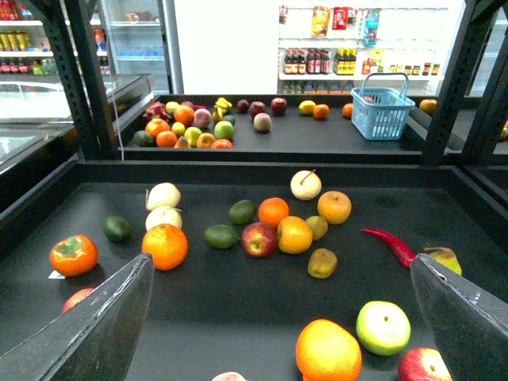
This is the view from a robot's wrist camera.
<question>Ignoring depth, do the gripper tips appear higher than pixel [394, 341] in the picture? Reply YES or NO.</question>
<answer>YES.</answer>
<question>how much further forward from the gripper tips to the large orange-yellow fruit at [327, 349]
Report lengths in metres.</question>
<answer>0.197 metres ahead.</answer>
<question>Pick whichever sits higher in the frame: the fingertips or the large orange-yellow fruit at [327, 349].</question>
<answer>In the frame, the fingertips appear higher than the large orange-yellow fruit at [327, 349].</answer>
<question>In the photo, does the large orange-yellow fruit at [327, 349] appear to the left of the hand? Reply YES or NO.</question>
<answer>NO</answer>
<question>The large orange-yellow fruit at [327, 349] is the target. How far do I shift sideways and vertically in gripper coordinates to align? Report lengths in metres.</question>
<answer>You'd move 0.094 metres to the right and 0.339 metres down.</answer>
